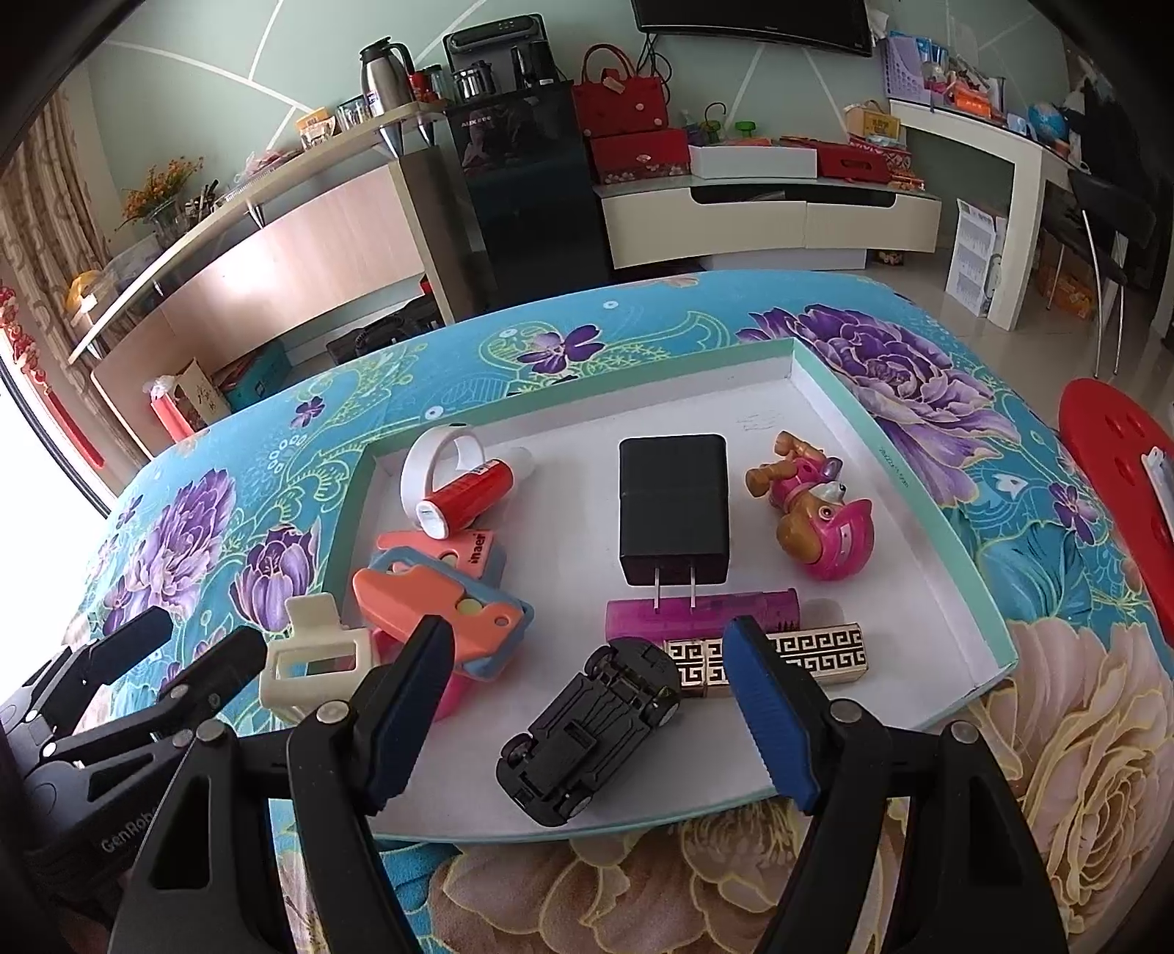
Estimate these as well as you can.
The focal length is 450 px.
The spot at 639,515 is 5.1 cm above the table.
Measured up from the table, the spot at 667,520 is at 5.1 cm.
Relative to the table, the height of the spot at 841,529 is 3.5 cm.
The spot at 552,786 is 2.5 cm above the table.
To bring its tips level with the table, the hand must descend 5.5 cm.
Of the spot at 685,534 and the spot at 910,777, the spot at 910,777 is higher.
